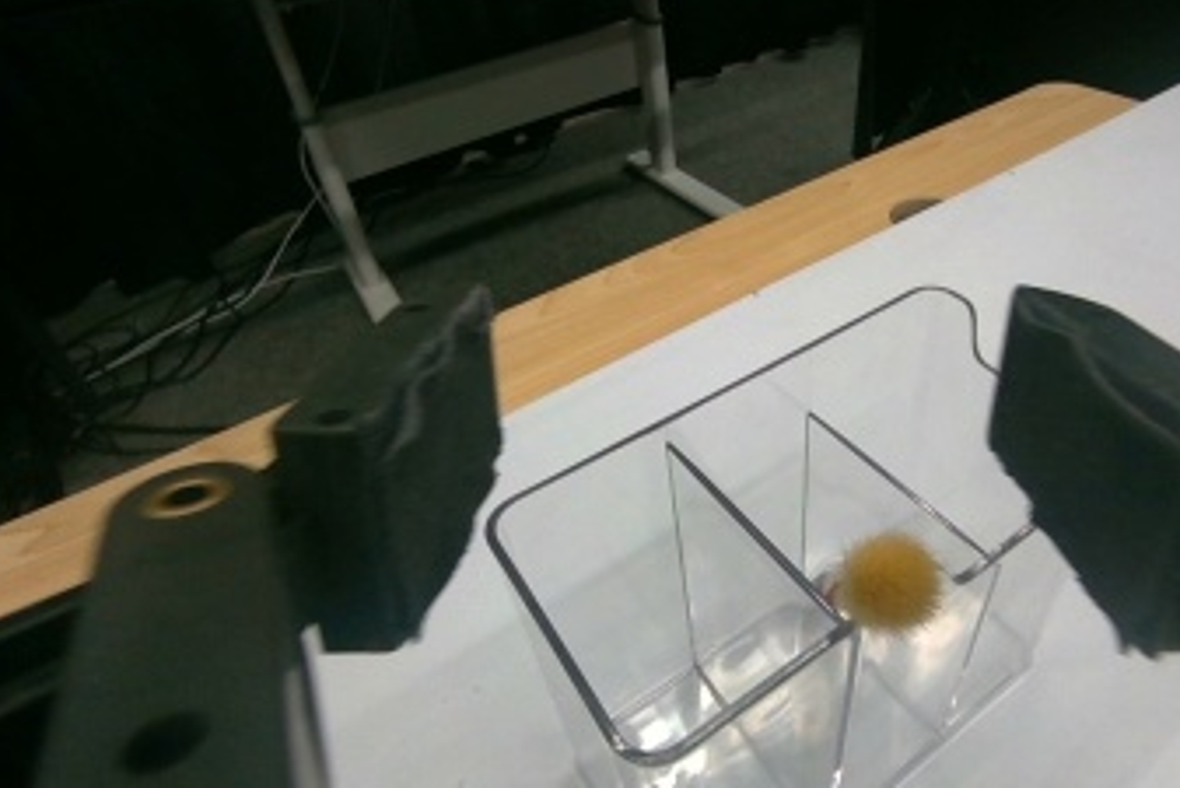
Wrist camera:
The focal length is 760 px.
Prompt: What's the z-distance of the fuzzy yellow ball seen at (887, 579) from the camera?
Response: In camera coordinates, the fuzzy yellow ball seen at (887, 579) has a depth of 8.9 cm.

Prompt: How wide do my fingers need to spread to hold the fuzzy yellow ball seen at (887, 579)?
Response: From the image, the width of the fuzzy yellow ball seen at (887, 579) is estimated at 1.2 cm.

